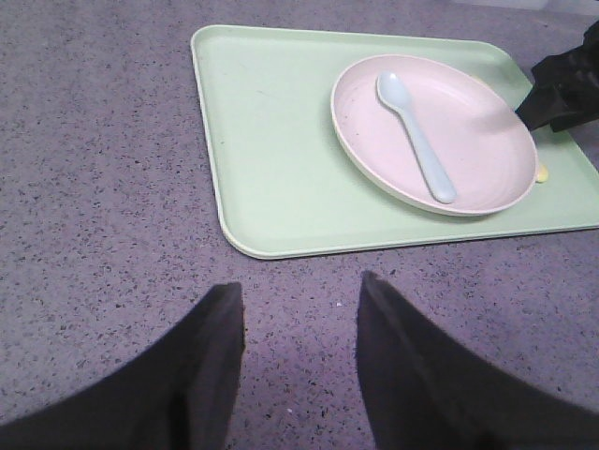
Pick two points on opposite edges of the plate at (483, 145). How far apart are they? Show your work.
True span ≈ 19.2 cm
Opposite edges: (332, 90), (533, 182)
Span in pixels = √((533 - 332)² + (182 - 90)²) = 221 px
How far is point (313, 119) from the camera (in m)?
0.43
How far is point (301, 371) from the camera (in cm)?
28.9
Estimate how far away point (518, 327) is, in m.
0.34
